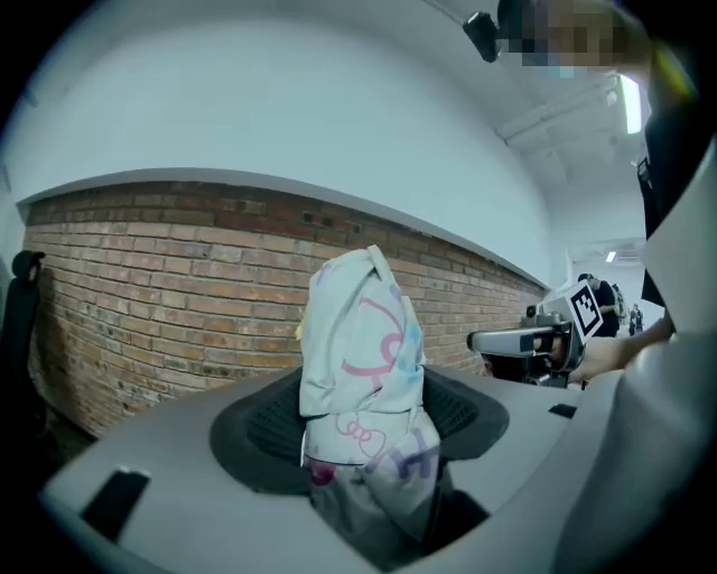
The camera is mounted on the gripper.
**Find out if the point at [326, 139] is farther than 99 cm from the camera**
Nope

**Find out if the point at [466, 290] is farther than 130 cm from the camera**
Nope

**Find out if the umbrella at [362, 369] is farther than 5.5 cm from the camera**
Yep

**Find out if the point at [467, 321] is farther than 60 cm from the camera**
Yep

